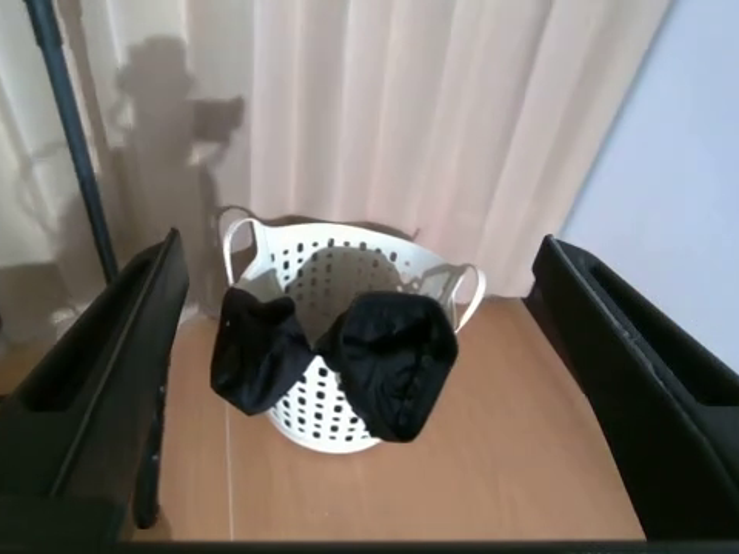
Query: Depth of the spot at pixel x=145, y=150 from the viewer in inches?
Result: 33.7 in
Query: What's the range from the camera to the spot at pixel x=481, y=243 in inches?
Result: 49.3 in
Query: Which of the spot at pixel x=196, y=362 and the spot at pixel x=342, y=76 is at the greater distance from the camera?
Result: the spot at pixel x=196, y=362
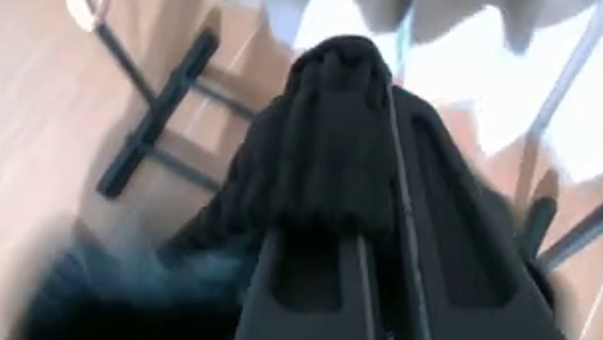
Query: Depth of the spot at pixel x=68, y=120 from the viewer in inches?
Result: 53.7 in
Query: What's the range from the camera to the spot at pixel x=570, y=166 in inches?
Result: 46.0 in
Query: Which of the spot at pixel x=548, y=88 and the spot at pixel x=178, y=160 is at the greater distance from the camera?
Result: the spot at pixel x=178, y=160
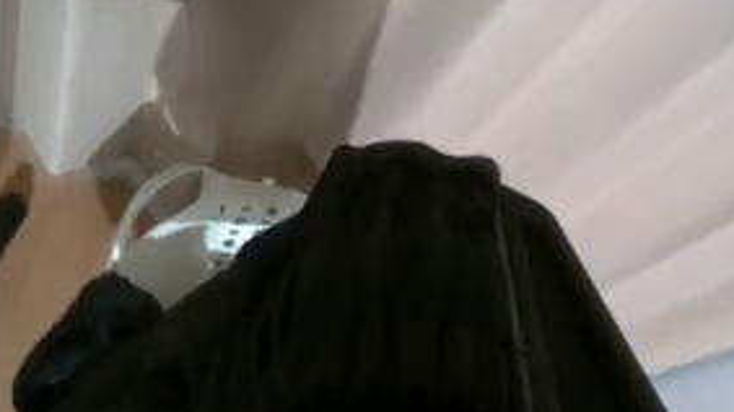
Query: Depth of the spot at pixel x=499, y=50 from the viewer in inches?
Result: 32.3 in
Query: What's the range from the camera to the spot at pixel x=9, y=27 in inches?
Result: 43.6 in
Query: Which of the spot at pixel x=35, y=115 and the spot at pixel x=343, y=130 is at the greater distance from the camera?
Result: the spot at pixel x=35, y=115
